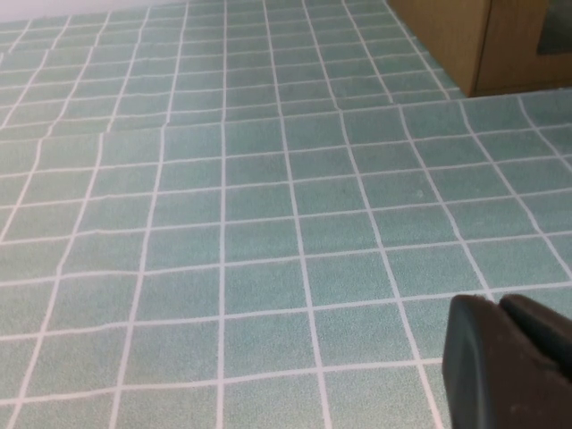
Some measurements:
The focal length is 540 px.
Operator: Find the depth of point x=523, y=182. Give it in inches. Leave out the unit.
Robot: 14.1
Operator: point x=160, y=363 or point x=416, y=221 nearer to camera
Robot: point x=160, y=363
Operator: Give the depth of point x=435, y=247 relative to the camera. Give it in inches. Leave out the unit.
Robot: 12.5
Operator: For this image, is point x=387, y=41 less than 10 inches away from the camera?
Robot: No.
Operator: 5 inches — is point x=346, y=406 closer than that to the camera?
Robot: No.
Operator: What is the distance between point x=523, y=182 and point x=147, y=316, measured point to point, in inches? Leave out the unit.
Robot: 9.9
